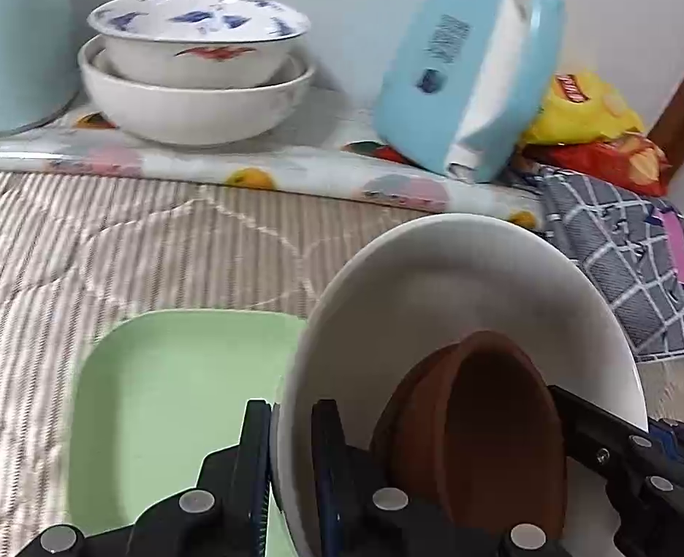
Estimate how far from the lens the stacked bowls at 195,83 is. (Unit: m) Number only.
0.276
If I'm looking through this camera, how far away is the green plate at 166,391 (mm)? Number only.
209
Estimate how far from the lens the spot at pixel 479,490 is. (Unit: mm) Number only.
120
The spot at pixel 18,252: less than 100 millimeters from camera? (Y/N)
N
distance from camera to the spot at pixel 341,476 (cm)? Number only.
8.5
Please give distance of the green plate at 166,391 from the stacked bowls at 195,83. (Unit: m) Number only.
0.204
